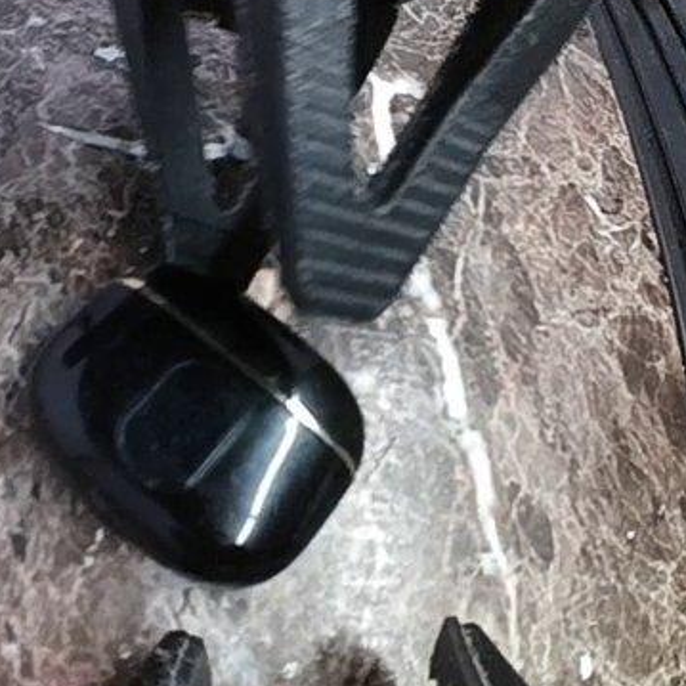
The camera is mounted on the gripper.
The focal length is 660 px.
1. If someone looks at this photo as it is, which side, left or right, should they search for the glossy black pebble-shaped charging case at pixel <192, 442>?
left
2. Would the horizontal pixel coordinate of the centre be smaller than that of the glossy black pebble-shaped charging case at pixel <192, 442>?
no
